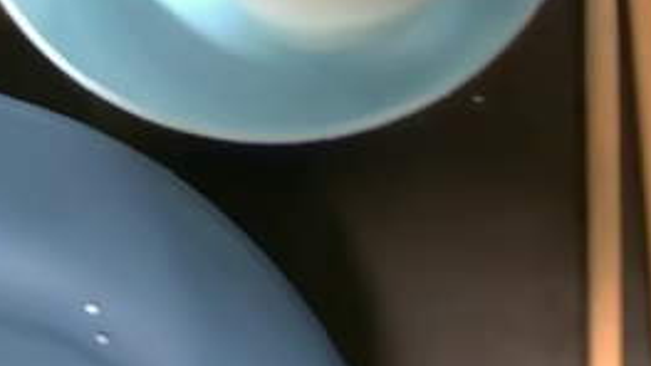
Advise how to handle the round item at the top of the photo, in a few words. Grip its rim gently.
Say the depth of the spot @ <602, 312>. 7.2 in
How far back from the lens is the spot at <570, 13>? 7.9 in
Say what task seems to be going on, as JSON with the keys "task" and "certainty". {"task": "possibly handling or arranging dishes", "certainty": "low"}
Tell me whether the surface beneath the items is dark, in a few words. Yes, it's dark.
Compute the depth of the spot at <548, 3> in camera coordinates. 7.9 in
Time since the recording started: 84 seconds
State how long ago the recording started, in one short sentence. The recording started 84 seconds ago.
